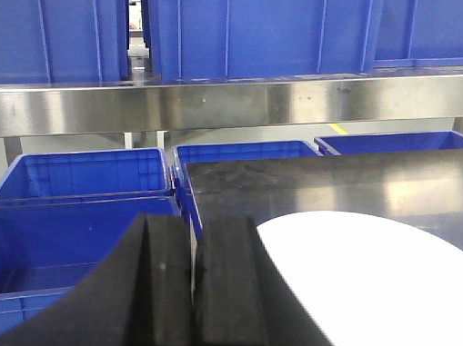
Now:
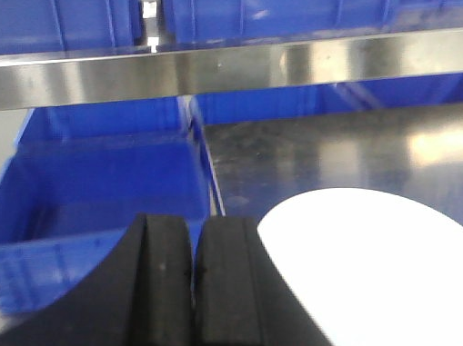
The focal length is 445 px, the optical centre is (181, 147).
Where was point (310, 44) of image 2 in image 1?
[292, 84]
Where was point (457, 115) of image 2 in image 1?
[436, 159]
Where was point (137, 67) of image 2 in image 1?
[122, 99]
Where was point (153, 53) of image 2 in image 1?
[138, 86]
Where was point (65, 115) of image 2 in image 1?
[47, 176]
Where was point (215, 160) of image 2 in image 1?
[197, 191]
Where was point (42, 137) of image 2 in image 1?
[20, 196]
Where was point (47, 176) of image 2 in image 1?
[22, 234]
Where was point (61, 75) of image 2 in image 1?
[44, 104]
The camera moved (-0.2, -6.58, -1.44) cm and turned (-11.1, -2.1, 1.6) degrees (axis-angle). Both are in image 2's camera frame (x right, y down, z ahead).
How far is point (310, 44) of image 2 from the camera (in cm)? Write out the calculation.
Same point in image 1: (292, 84)
Lens distortion: small
With the camera's turn undone = (292, 84) rotated by (11.1, 2.1, -1.6) degrees = (312, -12)
Shift in y = -12 - 44 = -56 px
Pixels from centre = -12 - 147 = -159 px
Depth = (focal length × move down - pixels from centre × move ahead) / shift = (445 × (-6.58) - (-159) × (-1.44)) / (-56) = (-2928.1 - 228.96) / (-56) = -3157.06 / (-56) = 56.4 cm
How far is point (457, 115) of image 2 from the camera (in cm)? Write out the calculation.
Same point in image 1: (436, 159)
Lens distortion: small
With the camera's turn undone = (436, 159) rotated by (11.1, 2.1, -1.6) degrees = (461, 64)
Shift in y = 64 - 115 = -51 px
Pixels from centre = 64 - 147 = -83 px
Depth = (focal length × move down - pixels from centre × move ahead) / shift = (445 × (-6.58) - (-83) × (-1.44)) / (-51) = (-2928.1 - 119.52) / (-51) = -3047.62 / (-51) = 59.8 cm
